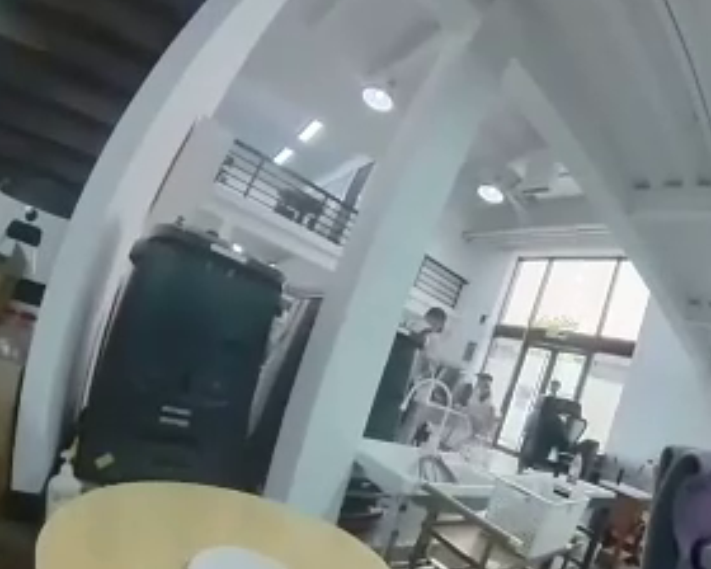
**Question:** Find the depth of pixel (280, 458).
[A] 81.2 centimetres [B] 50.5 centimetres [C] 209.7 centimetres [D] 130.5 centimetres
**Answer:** D

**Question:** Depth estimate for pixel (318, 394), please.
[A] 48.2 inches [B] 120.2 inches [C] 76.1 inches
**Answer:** A

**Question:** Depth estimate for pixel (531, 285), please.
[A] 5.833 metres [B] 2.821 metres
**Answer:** A

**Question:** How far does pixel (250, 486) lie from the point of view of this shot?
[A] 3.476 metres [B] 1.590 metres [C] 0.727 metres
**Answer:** B

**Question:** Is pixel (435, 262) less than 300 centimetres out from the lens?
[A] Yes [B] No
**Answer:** B

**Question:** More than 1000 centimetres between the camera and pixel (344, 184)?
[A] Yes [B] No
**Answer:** B

